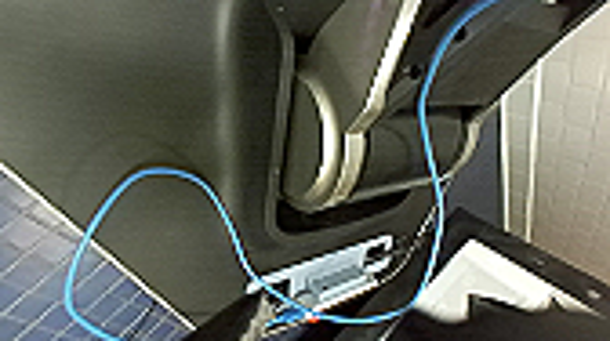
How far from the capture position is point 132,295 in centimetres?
65.8

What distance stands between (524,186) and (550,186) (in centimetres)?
11.2

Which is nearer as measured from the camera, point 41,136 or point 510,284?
point 41,136

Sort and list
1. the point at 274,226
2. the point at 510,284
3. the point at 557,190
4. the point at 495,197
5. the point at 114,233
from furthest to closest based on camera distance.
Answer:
the point at 495,197 → the point at 557,190 → the point at 510,284 → the point at 274,226 → the point at 114,233

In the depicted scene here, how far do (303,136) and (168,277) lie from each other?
0.550ft

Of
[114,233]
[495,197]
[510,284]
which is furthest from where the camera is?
[495,197]

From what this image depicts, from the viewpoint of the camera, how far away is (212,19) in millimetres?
239

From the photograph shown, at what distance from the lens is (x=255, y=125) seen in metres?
0.261

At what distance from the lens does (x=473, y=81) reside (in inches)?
8.84

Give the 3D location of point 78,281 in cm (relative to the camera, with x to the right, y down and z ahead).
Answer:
(-40.1, 18.3, 58.3)

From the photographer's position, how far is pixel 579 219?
4.309 ft

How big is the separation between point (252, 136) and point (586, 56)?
107.2 cm

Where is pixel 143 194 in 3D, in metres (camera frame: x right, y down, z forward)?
(-0.119, 0.011, 0.247)

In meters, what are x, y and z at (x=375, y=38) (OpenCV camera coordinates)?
(0.045, -0.085, 0.193)

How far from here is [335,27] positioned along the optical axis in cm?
21.4

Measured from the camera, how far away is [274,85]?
0.798 feet

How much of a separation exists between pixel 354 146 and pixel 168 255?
17.9cm

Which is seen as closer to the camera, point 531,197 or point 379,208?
point 379,208

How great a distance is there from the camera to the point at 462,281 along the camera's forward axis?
2.825 feet

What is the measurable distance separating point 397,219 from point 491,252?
1.914ft

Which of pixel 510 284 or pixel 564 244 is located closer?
pixel 510 284

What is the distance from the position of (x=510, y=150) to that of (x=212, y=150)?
55.99 inches

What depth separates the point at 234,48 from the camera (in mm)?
248
